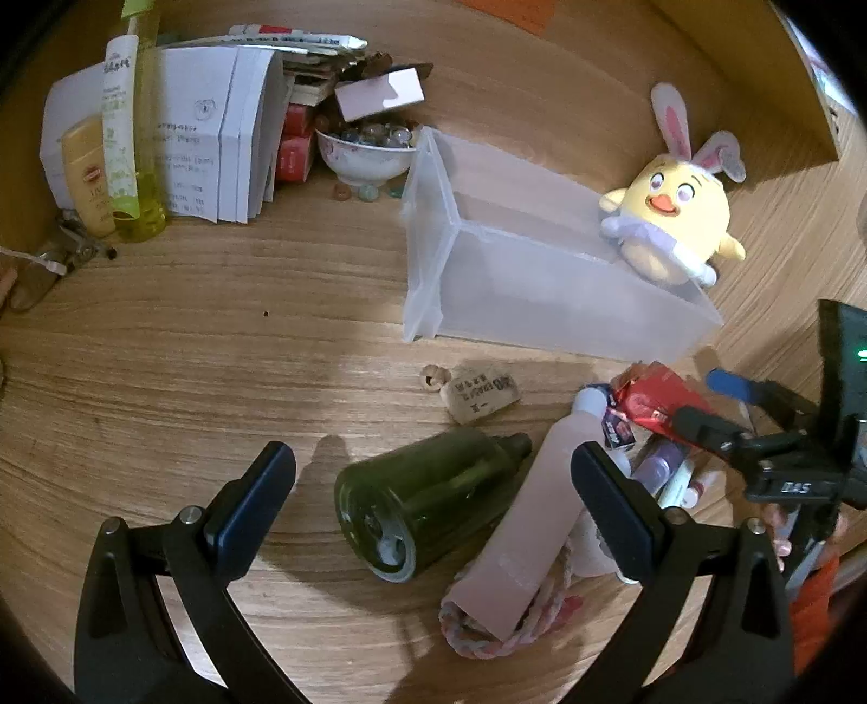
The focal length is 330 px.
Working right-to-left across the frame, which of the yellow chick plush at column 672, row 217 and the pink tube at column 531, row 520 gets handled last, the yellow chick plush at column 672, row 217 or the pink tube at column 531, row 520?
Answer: The pink tube
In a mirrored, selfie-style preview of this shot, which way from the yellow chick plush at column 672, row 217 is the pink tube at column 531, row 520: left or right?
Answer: Right
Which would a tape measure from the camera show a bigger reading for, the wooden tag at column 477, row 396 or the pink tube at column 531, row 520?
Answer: The wooden tag
